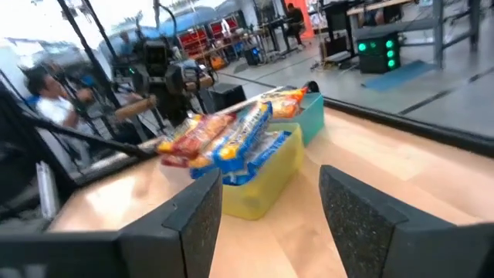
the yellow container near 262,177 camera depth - 14.0 inches
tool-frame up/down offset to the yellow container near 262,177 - down: 4.7 inches
